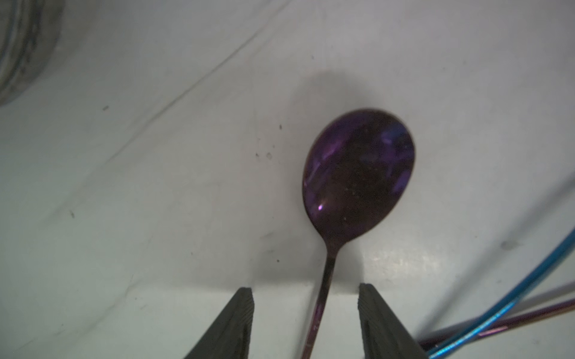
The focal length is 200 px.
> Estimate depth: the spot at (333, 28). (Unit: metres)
0.072 metres
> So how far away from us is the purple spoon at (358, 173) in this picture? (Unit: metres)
0.074 metres
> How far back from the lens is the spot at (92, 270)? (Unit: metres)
0.101 metres
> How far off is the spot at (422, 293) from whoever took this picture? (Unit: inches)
3.8 inches
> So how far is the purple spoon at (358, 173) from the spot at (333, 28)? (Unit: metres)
0.050 metres
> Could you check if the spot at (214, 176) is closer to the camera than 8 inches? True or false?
True
